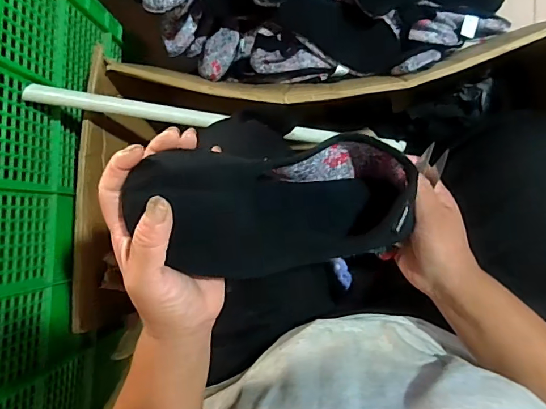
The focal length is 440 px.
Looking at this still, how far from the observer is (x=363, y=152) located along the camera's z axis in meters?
0.392

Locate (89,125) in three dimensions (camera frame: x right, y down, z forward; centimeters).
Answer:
(-28.4, -12.2, 66.9)

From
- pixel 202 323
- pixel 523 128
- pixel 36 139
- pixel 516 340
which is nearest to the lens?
pixel 202 323

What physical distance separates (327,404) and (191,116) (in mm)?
465

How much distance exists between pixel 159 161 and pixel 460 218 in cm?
27.0

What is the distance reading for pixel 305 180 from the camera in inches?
15.40

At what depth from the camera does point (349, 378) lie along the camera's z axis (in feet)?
1.242

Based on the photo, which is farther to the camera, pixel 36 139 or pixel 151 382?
pixel 36 139

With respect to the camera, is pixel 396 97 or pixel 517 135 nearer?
pixel 517 135

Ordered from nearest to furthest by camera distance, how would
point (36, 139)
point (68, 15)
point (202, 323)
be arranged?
point (202, 323) < point (36, 139) < point (68, 15)

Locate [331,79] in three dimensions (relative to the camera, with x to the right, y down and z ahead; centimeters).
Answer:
(10.2, -22.0, 77.3)

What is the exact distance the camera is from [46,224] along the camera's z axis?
641 mm

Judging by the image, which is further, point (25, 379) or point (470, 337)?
point (25, 379)

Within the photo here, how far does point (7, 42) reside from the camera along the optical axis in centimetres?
56.1

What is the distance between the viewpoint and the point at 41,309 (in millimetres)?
643

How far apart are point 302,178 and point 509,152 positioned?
24.7 centimetres

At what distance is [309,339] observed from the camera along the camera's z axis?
43.3 centimetres

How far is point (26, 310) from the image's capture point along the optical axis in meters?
0.613

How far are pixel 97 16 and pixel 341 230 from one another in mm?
658

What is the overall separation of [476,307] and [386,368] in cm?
9.6

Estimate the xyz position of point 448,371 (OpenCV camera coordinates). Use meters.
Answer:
(0.147, 0.141, 0.374)

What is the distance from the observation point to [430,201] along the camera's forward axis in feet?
1.289

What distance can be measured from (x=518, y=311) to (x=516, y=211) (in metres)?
0.127
